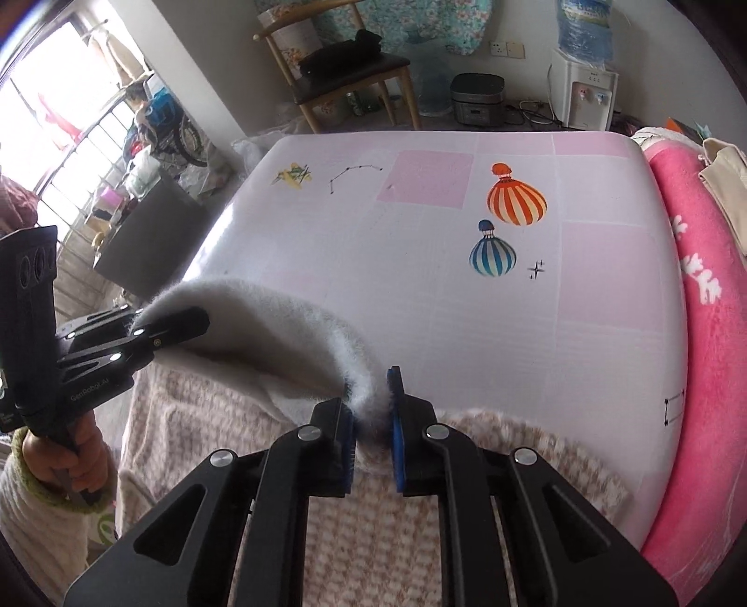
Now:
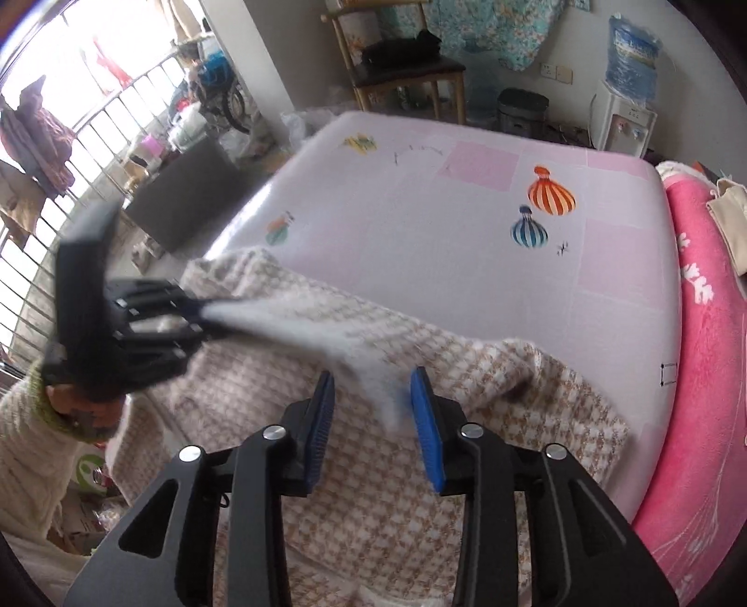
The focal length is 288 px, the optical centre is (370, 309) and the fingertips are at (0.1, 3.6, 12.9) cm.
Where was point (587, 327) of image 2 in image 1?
[573, 369]
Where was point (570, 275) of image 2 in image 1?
[548, 304]
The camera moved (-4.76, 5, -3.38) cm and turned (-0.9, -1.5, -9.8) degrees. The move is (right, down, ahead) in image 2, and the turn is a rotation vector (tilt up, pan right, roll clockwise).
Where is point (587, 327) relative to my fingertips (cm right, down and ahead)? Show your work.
Same point in image 1: (573, 369)
Lens distortion: too large to triangulate
Depth by eye ≈ 19.8 cm
Right of the camera ≈ 18.9 cm
Down from the camera ≈ 1.6 cm
Offset = (right, down, depth) − fingertips = (18.9, 1.6, 19.8) − (0.1, 3.6, 12.9) = (18.8, -2.0, 6.9) cm
Between the fingers? no
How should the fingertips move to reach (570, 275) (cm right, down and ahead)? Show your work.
Same point in image 1: (548, 304)
Lens distortion: too large to triangulate
Depth by eye ≈ 22.8 cm
Right of the camera ≈ 19.4 cm
Down from the camera ≈ -3.2 cm
Offset = (right, down, depth) − fingertips = (19.4, -3.2, 22.8) − (0.1, 3.6, 12.9) = (19.3, -6.8, 9.9) cm
Between the fingers? no
